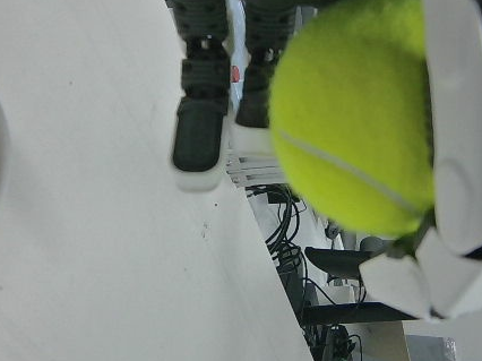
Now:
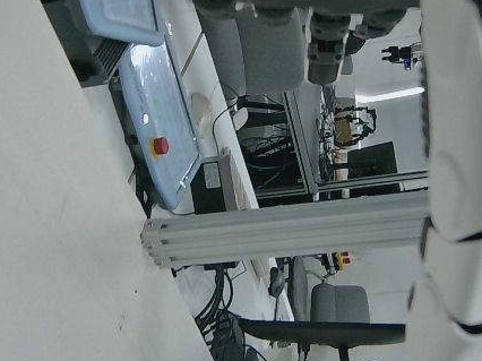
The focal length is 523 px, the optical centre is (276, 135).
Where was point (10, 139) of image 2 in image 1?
[107, 40]
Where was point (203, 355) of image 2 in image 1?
[272, 276]
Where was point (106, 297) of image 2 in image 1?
[191, 205]
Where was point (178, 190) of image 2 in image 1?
hidden
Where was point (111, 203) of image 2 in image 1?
hidden
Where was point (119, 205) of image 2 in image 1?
hidden
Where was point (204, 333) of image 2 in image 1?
[271, 256]
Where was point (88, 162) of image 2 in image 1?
[173, 74]
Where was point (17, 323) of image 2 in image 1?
[117, 214]
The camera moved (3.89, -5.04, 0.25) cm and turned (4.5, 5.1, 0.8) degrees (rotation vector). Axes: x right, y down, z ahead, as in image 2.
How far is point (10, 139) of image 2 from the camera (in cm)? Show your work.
Same point in image 1: (107, 40)
Lens distortion: small
With the camera's turn undone = (107, 40) rotated by (-4.5, -5.1, -0.8) degrees = (55, 82)
Shift in y = 82 - 139 = -57 px
Pixels from centre = 82 - 135 = -53 px
Depth = (focal length * move down - pixels from centre * move ahead) / shift = (523 * (-5.04) - (-53) * 0.25) / (-57) = (-2635.92 - (-13.25)) / (-57) = -2622.67 / (-57) = 46.0 cm
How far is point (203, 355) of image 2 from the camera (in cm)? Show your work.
Same point in image 1: (272, 276)
Lens distortion: small
With the camera's turn undone = (272, 276) rotated by (-4.5, -5.1, -0.8) degrees = (227, 322)
Shift in y = 322 - 355 = -33 px
Pixels from centre = 322 - 135 = 187 px
Depth = (focal length * move down - pixels from centre * move ahead) / shift = (523 * (-5.04) - 187 * 0.25) / (-33) = (-2635.92 - 46.75) / (-33) = -2682.67 / (-33) = 81.3 cm
